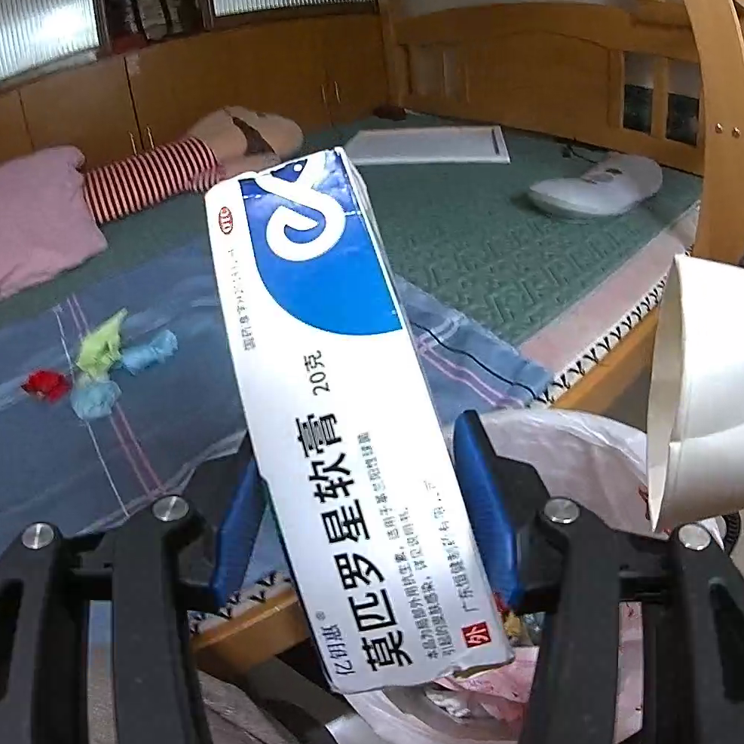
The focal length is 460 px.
Let's figure out how wide the white toothpaste box is. Answer in millimetres. Tell me briefly.
Answer:
Close to 34mm.
Which of the white toothpaste box and the blue blanket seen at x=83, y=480 is at the front, depth-wise? Answer in a sentence.
Answer:
That would be the white toothpaste box.
